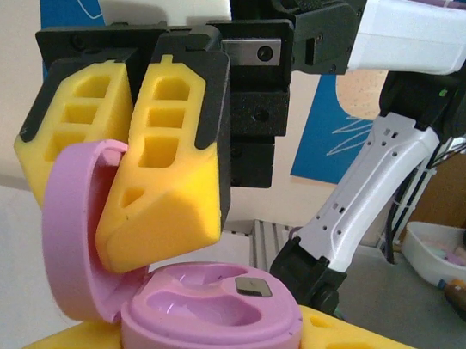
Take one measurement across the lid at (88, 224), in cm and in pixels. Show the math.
Actual size ≈ 3.7 cm
Endpoints: (75, 144), (105, 320)
Apparent size = √((105 - 75)² + (320 - 144)²) = 179 px
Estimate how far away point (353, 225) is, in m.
0.398
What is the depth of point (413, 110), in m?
0.376
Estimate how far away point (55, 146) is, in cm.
9.5
